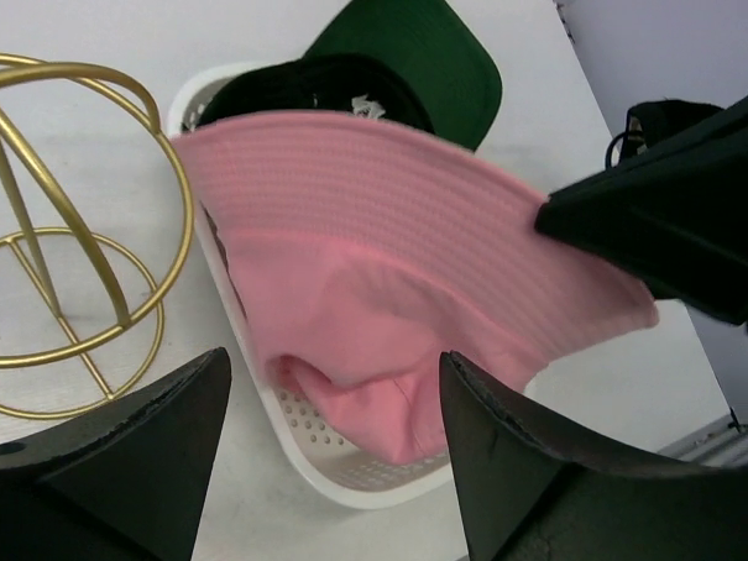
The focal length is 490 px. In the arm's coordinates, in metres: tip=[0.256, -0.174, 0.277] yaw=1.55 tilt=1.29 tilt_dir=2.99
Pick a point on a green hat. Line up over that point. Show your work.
Green hat: pixel (419, 37)
Spot straight below the gripper: (200, 436)
Error right in the image ≈ 0.113 m
Error up in the image ≈ 0.314 m
Image right, in the arm's axes = (cos(yaw), sin(yaw)) = (cos(1.55), sin(1.55)) = (0.021, 1.000)
Image up, in the arm's axes = (-sin(yaw), cos(yaw)) = (-1.000, 0.021)
Move = error right * image right + error up * image up = 0.113 * (0.021, 1.000) + 0.314 * (-1.000, 0.021) = (-0.312, 0.120) m
Target = tip + move = (0.256, -0.174) + (-0.312, 0.120) = (-0.056, -0.054) m
Distance to move = sqrt((-0.312)^2 + 0.120^2) = 0.334 m
Lined up already (within 0.02 m)? 0.334 >= 0.02, so no
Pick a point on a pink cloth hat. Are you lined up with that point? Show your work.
Pink cloth hat: pixel (383, 250)
Spot straight below the gripper: (200, 436)
Error right in the image ≈ 0.046 m
Error up in the image ≈ 0.072 m
Image right, in the arm's axes = (cos(yaw), sin(yaw)) = (cos(1.55), sin(1.55)) = (0.021, 1.000)
Image up, in the arm's axes = (-sin(yaw), cos(yaw)) = (-1.000, 0.021)
Move = error right * image right + error up * image up = 0.046 * (0.021, 1.000) + 0.072 * (-1.000, 0.021) = (-0.071, 0.048) m
Target = tip + move = (0.256, -0.174) + (-0.071, 0.048) = (0.185, -0.126) m
Distance to move = sqrt((-0.071)^2 + 0.048^2) = 0.086 m
Lined up (within 0.02 m)? 0.086 >= 0.02, so no
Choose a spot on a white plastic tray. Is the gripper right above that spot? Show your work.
White plastic tray: pixel (345, 485)
Spot straight below the gripper: (200, 436)
Error right in the image ≈ 0.089 m
Error up in the image ≈ -0.033 m
Image right, in the arm's axes = (cos(yaw), sin(yaw)) = (cos(1.55), sin(1.55)) = (0.021, 1.000)
Image up, in the arm's axes = (-sin(yaw), cos(yaw)) = (-1.000, 0.021)
Move = error right * image right + error up * image up = 0.089 * (0.021, 1.000) + (-0.033) * (-1.000, 0.021) = (0.035, 0.088) m
Target = tip + move = (0.256, -0.174) + (0.035, 0.088) = (0.291, -0.086) m
Distance to move = sqrt(0.035^2 + 0.088^2) = 0.095 m
Lined up (within 0.02 m)? 0.095 >= 0.02, so no
